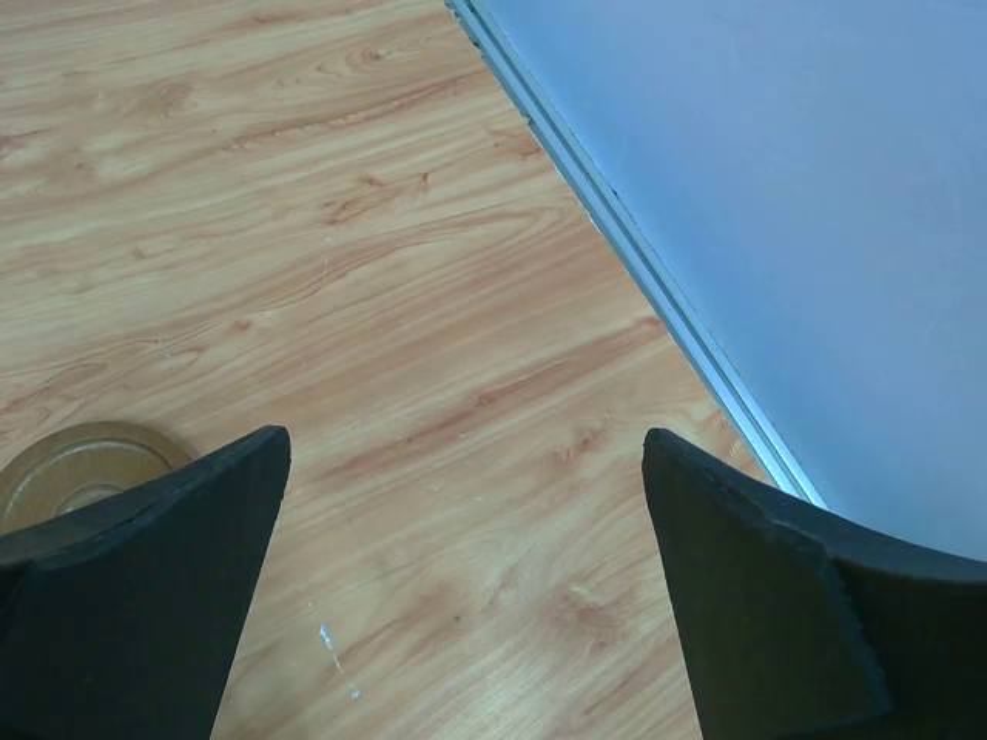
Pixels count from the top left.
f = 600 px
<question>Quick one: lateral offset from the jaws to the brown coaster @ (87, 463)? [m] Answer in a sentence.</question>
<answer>Measured left/right from the fingertips, the brown coaster @ (87, 463) sits 0.211 m left.</answer>
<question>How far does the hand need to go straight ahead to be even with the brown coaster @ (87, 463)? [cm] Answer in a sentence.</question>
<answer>The fingertips would draw even with the brown coaster @ (87, 463) after a forward move of 8.6 cm.</answer>
